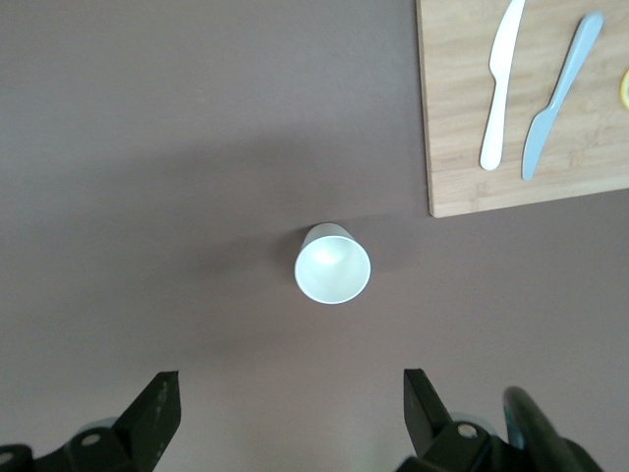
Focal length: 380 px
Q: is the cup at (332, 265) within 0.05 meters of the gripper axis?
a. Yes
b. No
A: a. Yes
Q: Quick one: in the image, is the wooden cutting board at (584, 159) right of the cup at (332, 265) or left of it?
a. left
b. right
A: b. right
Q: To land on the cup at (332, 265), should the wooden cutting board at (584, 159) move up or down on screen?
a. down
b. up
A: a. down
